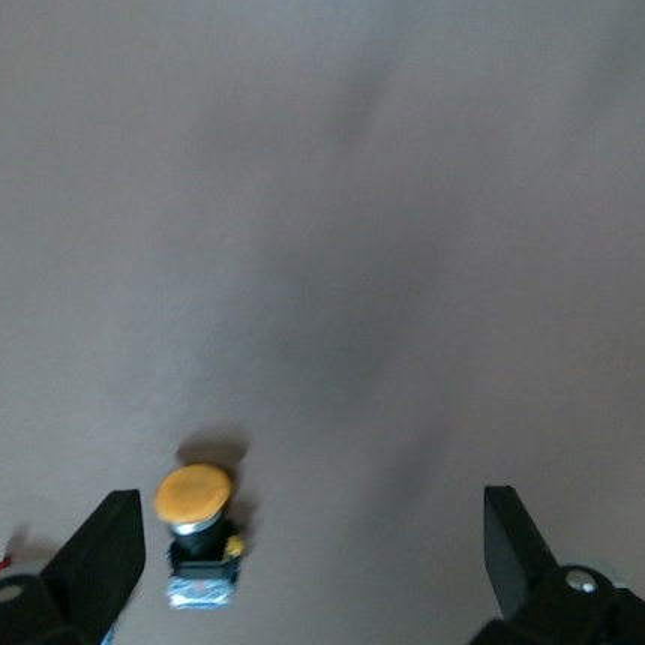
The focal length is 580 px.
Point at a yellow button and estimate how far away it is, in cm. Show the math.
Location: (192, 494)
Opposite edges: (155, 499), (229, 488)
Size in the image = sqrt((229 - 155)^2 + (499 - 488)^2) = 75 px
Actual size ≈ 3.7 cm
Distance from the camera = focal length * actual size / size in the image = 580 * 3.7 / 75 = 28.6 cm
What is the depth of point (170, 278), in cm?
27.8
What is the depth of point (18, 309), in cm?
28.5
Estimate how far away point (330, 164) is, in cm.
25.7
